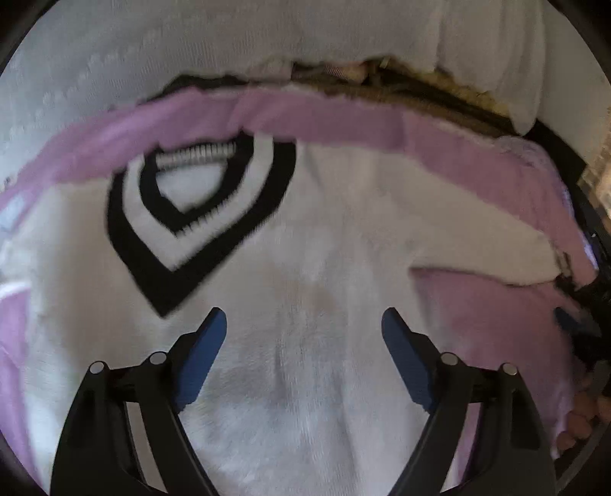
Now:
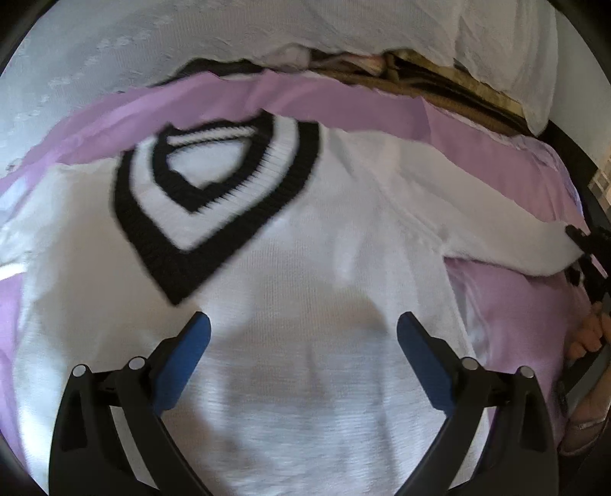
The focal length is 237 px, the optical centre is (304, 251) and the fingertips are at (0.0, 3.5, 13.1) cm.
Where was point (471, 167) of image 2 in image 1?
[449, 174]
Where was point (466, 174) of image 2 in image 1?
[443, 182]
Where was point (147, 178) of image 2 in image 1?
[136, 199]
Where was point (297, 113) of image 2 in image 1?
[277, 129]
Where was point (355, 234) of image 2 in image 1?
[324, 249]
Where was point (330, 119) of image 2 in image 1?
[308, 133]
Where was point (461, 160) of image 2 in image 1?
[439, 168]
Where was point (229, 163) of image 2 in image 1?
[210, 185]
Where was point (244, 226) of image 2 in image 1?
[222, 245]
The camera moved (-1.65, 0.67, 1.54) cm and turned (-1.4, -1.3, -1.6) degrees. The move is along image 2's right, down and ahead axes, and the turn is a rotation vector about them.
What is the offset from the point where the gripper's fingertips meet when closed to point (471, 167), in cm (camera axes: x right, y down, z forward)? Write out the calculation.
Same point in image 1: (449, 174)
Lens distortion: too large to triangulate
Estimated depth ≈ 22.5 cm
Right of the camera ≈ 20.6 cm
Down from the camera ≈ -10.4 cm
Offset = (right, down, depth) - fingertips = (20.6, -10.4, 22.5) - (0.0, 3.5, 13.1) = (20.6, -13.9, 9.4) cm
Would the fingertips close on that exact spot? no
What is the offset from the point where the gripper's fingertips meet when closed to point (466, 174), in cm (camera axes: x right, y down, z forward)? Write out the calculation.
Same point in image 1: (443, 182)
Lens distortion: too large to triangulate
Estimated depth ≈ 21.6 cm
Right of the camera ≈ 18.8 cm
Down from the camera ≈ -8.9 cm
Offset = (right, down, depth) - fingertips = (18.8, -8.9, 21.6) - (0.0, 3.5, 13.1) = (18.8, -12.4, 8.5) cm
Would the fingertips close on that exact spot? no
